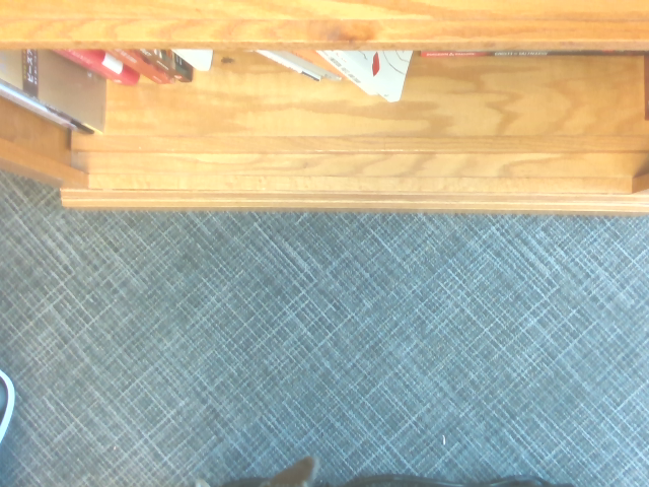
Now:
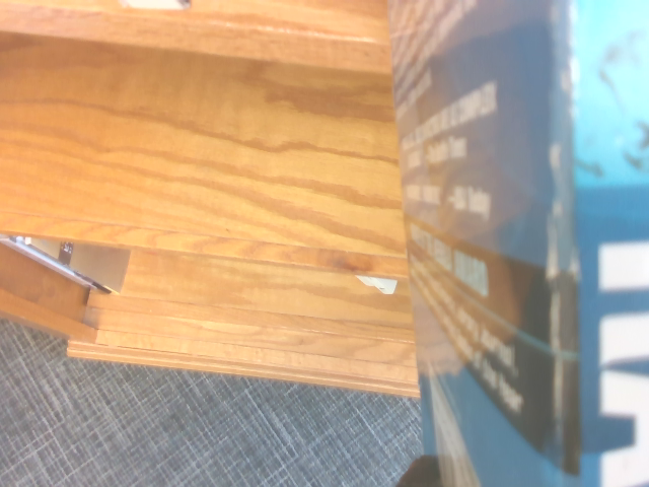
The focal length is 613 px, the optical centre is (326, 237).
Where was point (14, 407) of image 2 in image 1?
[21, 265]
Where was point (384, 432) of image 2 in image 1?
[402, 249]
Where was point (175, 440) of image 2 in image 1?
[191, 279]
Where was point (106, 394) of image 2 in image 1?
[113, 242]
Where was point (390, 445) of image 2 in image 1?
[409, 261]
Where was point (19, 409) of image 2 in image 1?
[26, 267]
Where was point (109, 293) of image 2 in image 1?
[91, 133]
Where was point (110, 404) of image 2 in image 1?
[118, 251]
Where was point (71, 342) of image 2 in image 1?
[63, 190]
